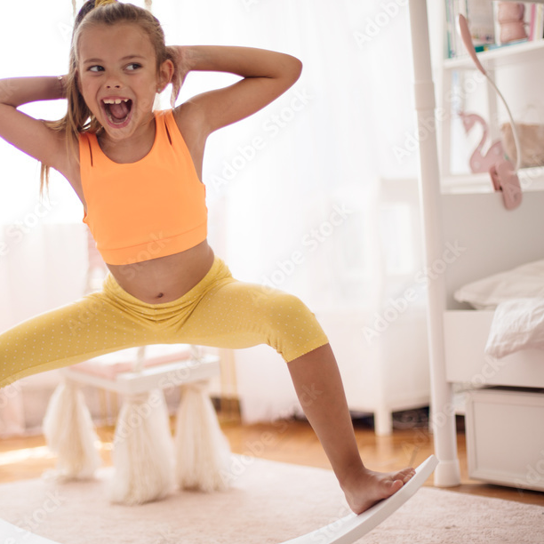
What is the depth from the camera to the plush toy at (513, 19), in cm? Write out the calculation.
Opposite edges: (508, 0), (508, 43)
Actual span across the line of sight: about 14.0 cm
Span in the image = 43 - 0 = 43 px
Focal length: about 760 px
Depth = focal length * actual span / span in the image = 760 * 14.0 / 43 = 247.4 cm
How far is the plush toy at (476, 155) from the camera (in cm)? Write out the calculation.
Opposite edges: (471, 113), (483, 172)
Actual span across the line of sight: about 19.5 cm
Span in the image = sqrt((483 - 471)^2 + (172 - 113)^2) = 60 px
Depth = focal length * actual span / span in the image = 760 * 19.5 / 60 = 247.0 cm
